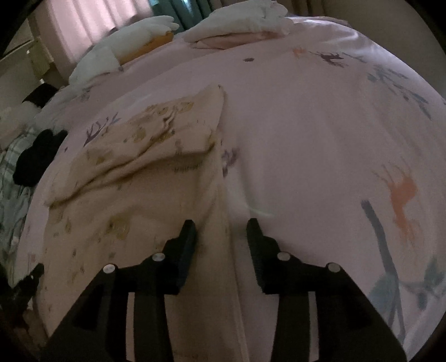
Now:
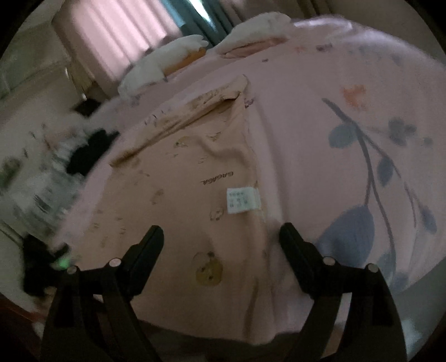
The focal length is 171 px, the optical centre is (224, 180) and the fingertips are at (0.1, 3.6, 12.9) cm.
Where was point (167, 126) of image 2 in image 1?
[100, 170]
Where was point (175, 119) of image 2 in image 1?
[110, 158]
